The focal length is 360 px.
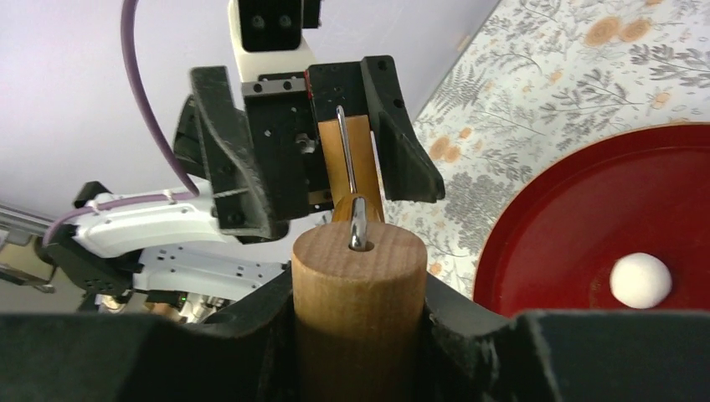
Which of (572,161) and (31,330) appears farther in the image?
(572,161)

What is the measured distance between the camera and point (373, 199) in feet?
0.673

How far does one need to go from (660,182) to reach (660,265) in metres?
0.088

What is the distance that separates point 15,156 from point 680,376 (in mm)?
925

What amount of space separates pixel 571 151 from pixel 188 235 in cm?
43.7

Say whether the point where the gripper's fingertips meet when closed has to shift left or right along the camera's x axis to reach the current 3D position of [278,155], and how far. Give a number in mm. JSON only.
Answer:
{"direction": "left", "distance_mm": 52}

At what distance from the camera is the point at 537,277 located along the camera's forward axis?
0.380 m

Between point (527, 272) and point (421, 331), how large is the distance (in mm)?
353

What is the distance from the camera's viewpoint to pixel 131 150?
0.703 m

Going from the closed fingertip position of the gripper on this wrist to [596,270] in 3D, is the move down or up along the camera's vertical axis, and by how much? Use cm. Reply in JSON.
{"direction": "down", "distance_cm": 4.3}

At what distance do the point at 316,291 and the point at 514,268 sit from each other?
0.378 m

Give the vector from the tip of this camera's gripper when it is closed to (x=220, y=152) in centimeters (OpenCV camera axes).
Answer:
(-8.3, -5.0, 6.9)

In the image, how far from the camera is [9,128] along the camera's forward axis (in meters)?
0.638

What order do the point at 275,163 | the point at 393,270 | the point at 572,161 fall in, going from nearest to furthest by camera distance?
the point at 393,270
the point at 275,163
the point at 572,161

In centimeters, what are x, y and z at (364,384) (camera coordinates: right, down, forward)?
(0.1, 4.1, 8.3)

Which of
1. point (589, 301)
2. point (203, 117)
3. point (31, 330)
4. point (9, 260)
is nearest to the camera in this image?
point (31, 330)

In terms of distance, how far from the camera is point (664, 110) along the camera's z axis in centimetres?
34.5

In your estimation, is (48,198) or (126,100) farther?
(48,198)

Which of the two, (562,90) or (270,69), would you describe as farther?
(562,90)

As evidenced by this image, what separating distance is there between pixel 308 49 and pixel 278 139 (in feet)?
0.242

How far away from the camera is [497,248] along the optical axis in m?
0.425

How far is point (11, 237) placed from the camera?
725 millimetres

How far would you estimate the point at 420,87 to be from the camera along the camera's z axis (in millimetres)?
776

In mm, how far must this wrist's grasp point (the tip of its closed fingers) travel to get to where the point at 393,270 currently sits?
70

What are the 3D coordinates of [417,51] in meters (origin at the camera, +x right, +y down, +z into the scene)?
(0.120, -0.312, 0.733)

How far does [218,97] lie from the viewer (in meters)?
0.208

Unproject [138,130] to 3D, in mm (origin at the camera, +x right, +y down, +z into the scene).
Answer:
(-420, -143, 686)
